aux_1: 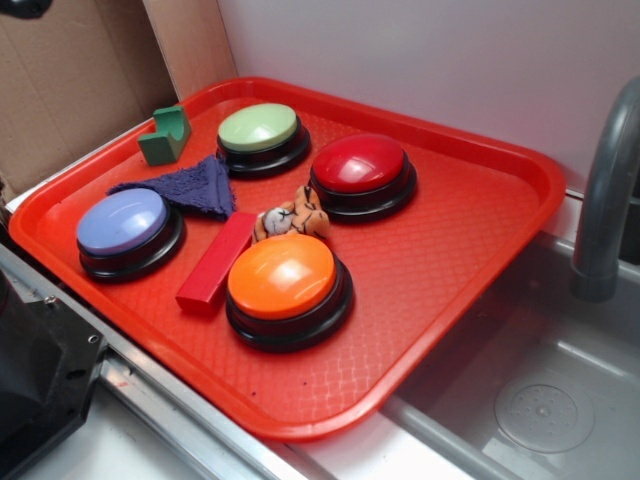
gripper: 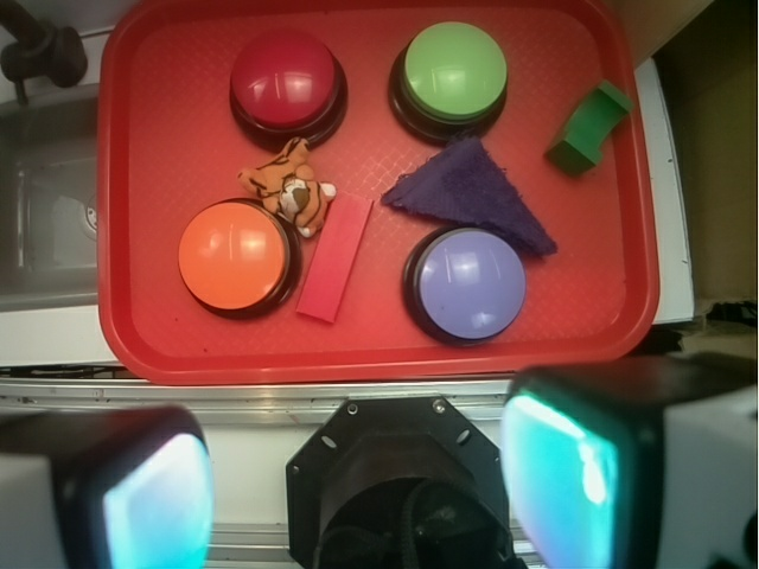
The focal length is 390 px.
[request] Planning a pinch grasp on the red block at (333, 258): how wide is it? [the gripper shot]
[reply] 2.6 centimetres
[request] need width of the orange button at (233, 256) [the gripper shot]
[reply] 7.0 centimetres
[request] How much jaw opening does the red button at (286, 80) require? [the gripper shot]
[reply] 7.4 centimetres
